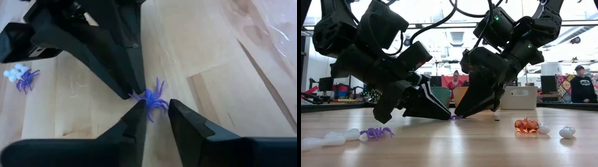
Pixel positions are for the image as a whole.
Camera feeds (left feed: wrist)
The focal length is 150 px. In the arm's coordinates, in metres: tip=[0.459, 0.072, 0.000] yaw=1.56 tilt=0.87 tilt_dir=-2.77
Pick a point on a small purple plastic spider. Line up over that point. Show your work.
Small purple plastic spider: at (151, 99)
Going straight down, the gripper lands at: (163, 110)
Offset right in the picture ~ -0.008 m
Offset up in the picture ~ 0.009 m
Picture right, in the arm's axes = (cos(yaw), sin(yaw)) = (cos(1.56), sin(1.56)) = (0.011, 1.000)
Picture up, in the arm's axes = (-sin(yaw), cos(yaw)) = (-1.000, 0.011)
Move = offset right * picture right + offset up * picture up = -0.008 * (0.011, 1.000) + 0.009 * (-1.000, 0.011) = (-0.009, -0.008) m
New position = tip + move = (0.459, 0.072) + (-0.009, -0.008) = (0.450, 0.064) m
Length of the move = sqrt((-0.009)**2 + (-0.008)**2) = 0.012 m
Lined up to begin with (within 0.02 m)? 0.012 < 0.02, so yes
